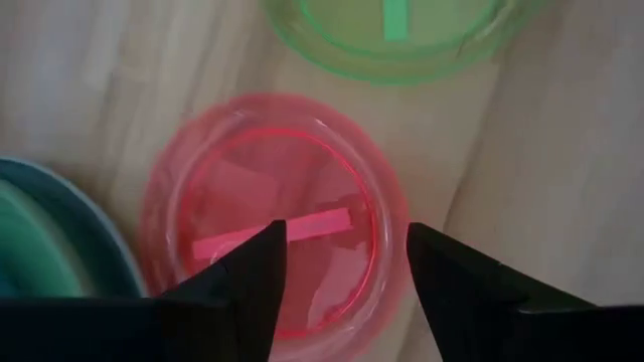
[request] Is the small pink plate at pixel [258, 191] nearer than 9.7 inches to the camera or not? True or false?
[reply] true
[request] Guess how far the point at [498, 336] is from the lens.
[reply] roughly 62 millimeters
